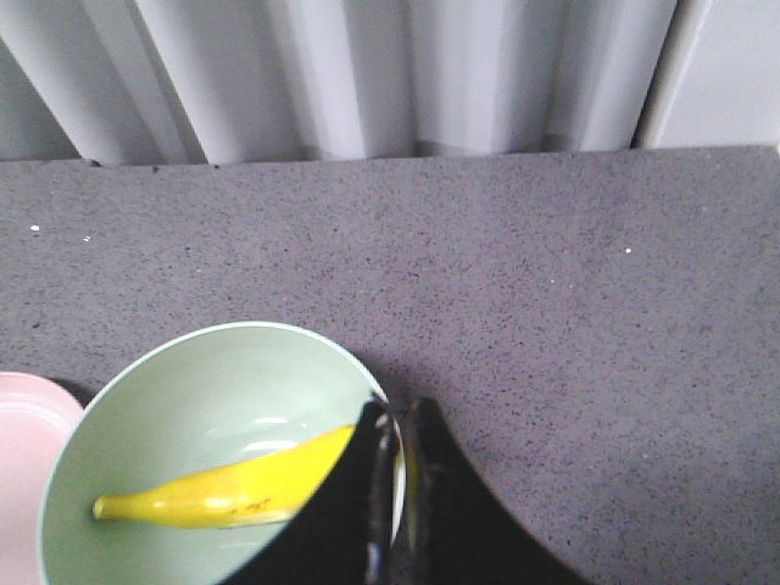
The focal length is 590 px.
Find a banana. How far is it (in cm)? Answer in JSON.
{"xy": [261, 490], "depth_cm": 35.2}
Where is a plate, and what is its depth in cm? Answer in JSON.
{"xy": [39, 413], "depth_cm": 44.2}
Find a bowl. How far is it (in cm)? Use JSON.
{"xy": [232, 393], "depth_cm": 40.3}
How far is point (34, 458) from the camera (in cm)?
42.9
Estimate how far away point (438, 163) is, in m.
0.593
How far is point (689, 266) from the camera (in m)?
0.497
